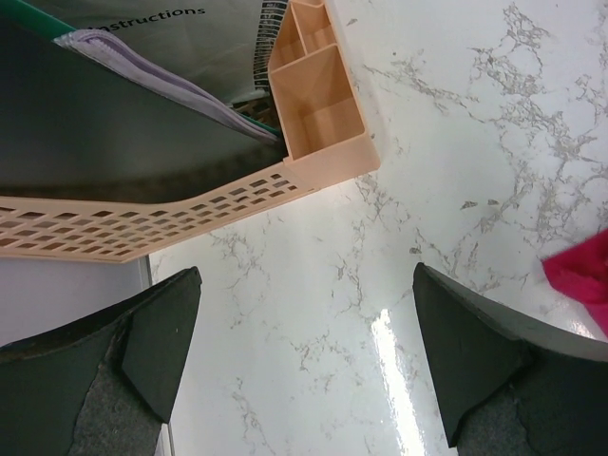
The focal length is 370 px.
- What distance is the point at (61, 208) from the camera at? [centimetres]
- ~25.9 cm
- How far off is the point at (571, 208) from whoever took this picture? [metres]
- ~0.308 m
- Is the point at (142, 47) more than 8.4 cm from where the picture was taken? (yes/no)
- yes
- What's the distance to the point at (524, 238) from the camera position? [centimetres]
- ~31.6 cm
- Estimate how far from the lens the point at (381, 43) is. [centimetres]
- ~37.9 cm
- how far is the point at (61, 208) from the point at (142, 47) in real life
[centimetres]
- ~13.4 cm
